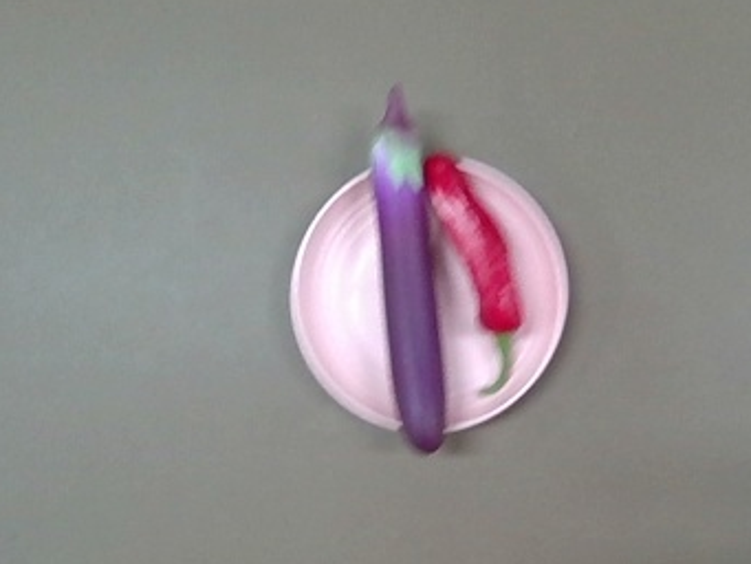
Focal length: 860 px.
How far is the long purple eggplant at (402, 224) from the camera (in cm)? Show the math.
Real size ≈ 24.8 cm
Edges: (390, 94), (424, 451)
Size in pixels = √((424 - 390)² + (451 - 94)²) = 359 px
Depth = focal length × real size / size in pixels = 860 × 24.8 / 359 = 59.4 cm
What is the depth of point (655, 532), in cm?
65.3
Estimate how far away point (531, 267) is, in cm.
62.8
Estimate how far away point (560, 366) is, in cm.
64.6
